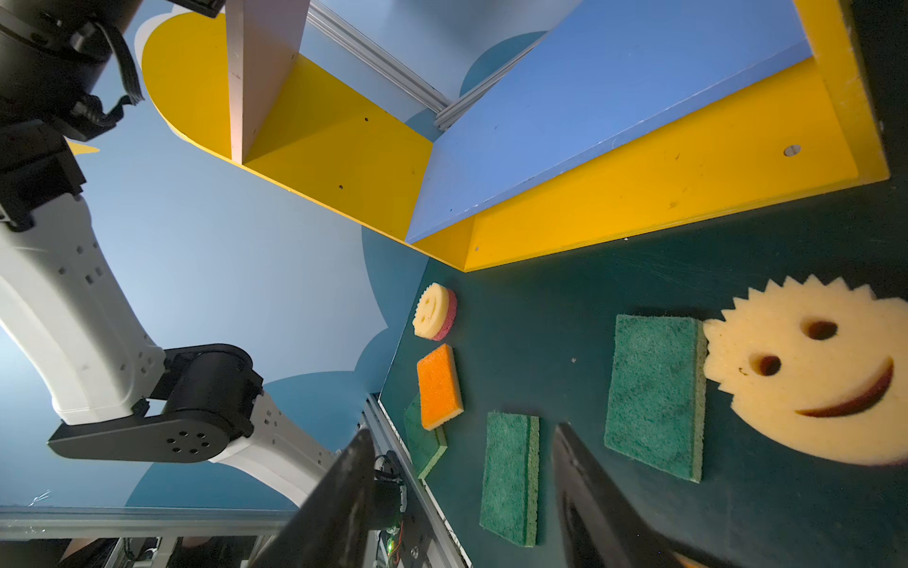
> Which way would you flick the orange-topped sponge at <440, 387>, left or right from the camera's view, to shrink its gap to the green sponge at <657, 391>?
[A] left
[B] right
[B]
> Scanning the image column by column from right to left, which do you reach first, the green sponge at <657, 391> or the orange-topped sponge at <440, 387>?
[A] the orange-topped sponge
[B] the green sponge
[B]
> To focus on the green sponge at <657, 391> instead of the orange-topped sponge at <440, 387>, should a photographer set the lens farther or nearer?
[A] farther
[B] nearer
[B]
